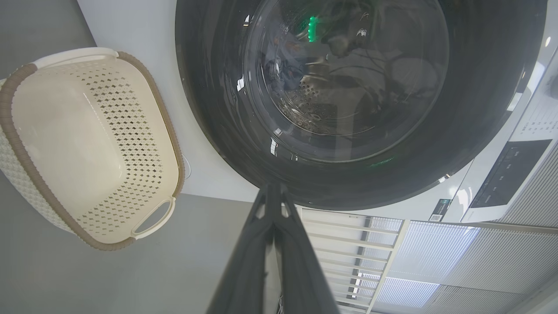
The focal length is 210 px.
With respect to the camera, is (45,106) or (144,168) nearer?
(45,106)

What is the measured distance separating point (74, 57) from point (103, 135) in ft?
0.716

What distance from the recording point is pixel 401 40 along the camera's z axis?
284 mm

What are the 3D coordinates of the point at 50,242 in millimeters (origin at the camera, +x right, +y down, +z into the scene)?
(-363, 143, 311)

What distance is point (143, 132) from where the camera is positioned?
421 millimetres

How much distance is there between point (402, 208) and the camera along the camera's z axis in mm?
425

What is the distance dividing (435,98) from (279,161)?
0.255m

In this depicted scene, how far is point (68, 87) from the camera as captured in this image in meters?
0.335

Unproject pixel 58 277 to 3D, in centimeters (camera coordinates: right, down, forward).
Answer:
(-36.0, 20.3, 31.8)

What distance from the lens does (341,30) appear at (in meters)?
0.294

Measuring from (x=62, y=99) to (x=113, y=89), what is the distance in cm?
8.1

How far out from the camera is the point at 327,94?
0.351 m

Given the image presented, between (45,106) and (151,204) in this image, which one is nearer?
(45,106)

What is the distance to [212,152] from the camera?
44.7 centimetres

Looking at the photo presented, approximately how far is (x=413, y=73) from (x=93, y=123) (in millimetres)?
558

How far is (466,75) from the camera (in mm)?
256

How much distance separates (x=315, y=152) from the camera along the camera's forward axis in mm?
391

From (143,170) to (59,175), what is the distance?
0.140m

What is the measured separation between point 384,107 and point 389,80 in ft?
0.134

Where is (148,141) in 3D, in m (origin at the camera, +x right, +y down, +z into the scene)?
(-0.270, -0.021, 0.430)
